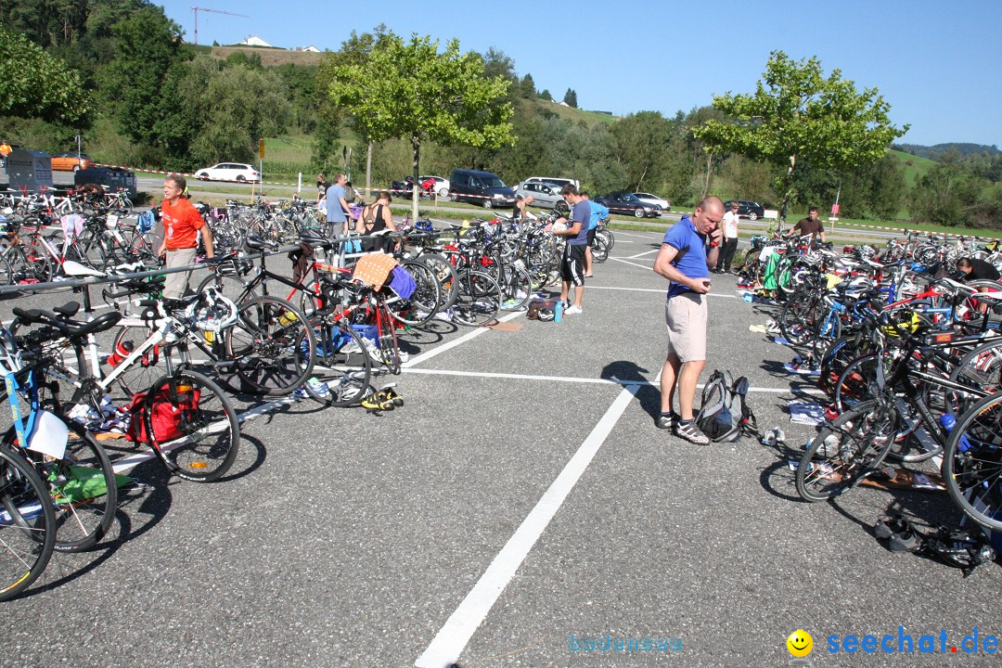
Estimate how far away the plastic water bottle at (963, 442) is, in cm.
453.5
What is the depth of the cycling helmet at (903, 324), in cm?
607.8
